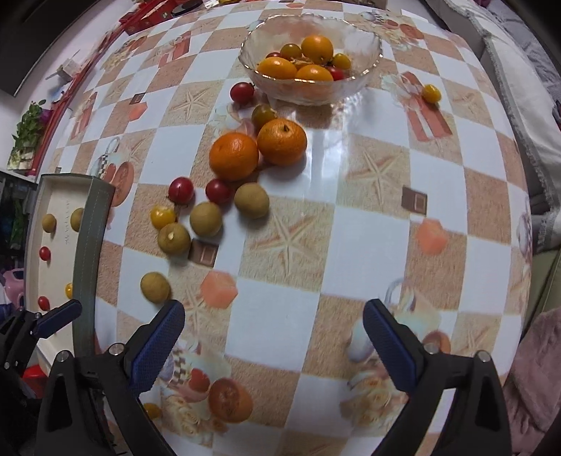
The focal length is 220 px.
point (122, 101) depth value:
22.7 centimeters
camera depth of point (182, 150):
19.0 centimeters
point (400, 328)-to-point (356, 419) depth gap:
5.2 centimeters
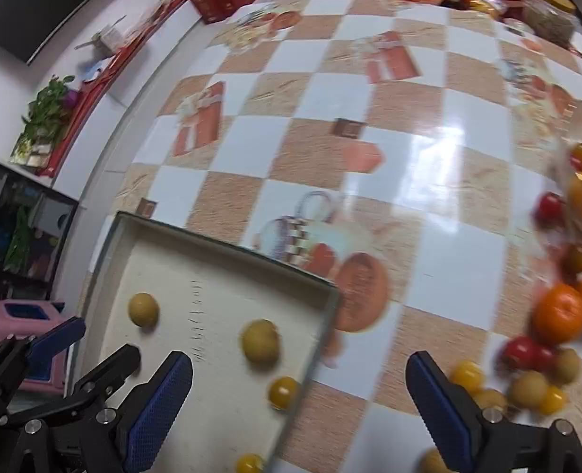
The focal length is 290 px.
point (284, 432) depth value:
16.5 centimeters
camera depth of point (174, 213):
25.7 centimeters
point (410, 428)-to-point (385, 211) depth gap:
5.3 centimeters
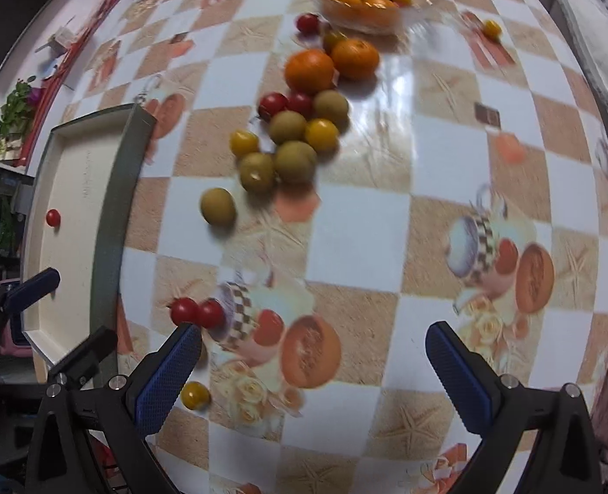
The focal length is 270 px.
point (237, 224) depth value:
18.9 centimeters
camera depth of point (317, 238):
17.8 centimeters
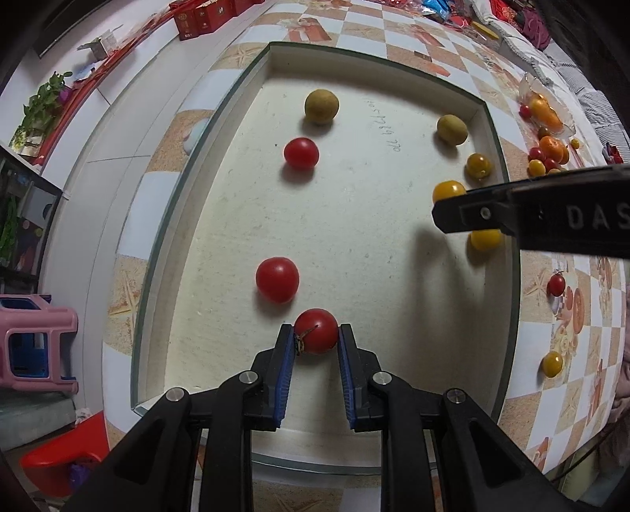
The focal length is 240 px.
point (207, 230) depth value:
14.0 centimeters
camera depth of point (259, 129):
15.6 centimeters
